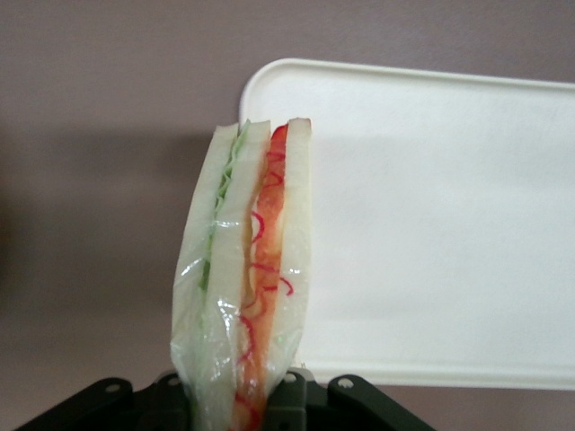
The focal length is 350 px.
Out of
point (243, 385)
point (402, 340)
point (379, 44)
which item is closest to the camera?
point (243, 385)

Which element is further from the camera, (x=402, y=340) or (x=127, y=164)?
(x=402, y=340)

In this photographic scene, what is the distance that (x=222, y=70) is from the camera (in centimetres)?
24.4

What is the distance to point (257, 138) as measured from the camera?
0.152 m

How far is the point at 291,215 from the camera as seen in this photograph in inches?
4.99

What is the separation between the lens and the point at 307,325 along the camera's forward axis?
31.0cm

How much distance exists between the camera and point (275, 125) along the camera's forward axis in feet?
0.835

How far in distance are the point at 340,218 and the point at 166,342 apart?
0.627ft

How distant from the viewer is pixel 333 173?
0.269 metres

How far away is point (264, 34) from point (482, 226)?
0.748 ft

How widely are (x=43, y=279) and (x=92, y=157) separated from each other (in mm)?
117

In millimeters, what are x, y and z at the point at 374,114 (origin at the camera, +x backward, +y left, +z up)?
(-257, -62, 78)

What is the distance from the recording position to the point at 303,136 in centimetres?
15.3

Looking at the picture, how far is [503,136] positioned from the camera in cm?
26.6

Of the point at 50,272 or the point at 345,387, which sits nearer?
the point at 345,387

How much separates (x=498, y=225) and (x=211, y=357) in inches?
10.80

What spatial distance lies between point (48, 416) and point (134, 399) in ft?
0.068

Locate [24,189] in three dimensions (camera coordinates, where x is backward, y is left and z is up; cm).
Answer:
(-26.6, 20.4, 2.3)

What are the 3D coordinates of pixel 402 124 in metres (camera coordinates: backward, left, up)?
(-0.260, -0.085, 0.072)

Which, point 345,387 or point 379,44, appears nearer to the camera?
point 345,387

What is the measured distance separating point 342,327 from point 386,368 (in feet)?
0.212

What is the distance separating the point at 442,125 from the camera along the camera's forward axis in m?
0.262

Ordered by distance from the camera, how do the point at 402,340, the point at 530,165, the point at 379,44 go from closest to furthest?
1. the point at 379,44
2. the point at 530,165
3. the point at 402,340
